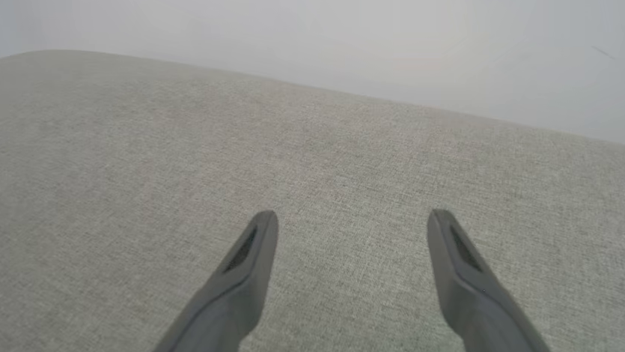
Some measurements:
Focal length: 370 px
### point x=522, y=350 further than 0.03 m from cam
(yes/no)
Yes

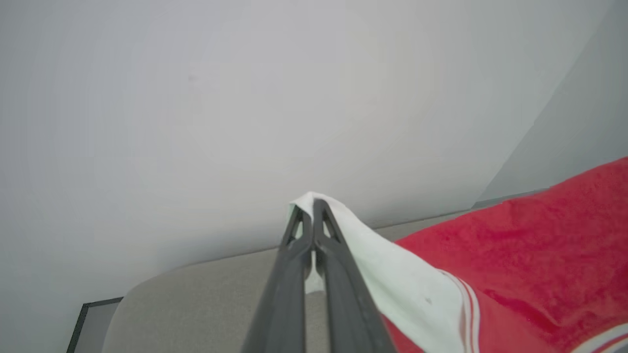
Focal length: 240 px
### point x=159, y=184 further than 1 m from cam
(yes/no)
No

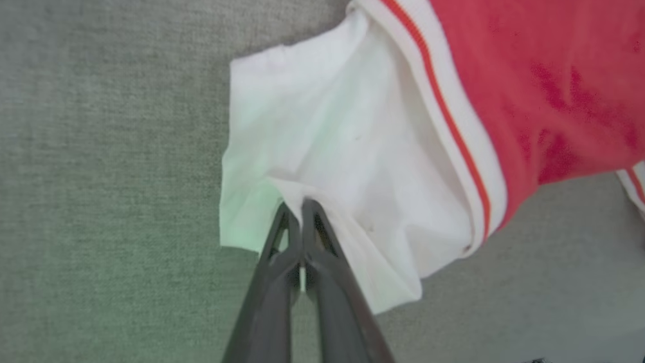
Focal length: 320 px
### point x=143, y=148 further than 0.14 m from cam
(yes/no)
No

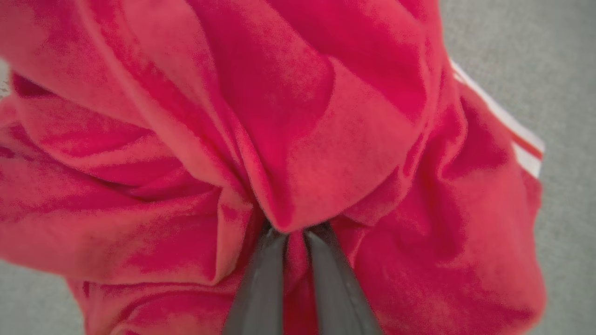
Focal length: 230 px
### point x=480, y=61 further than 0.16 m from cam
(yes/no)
No

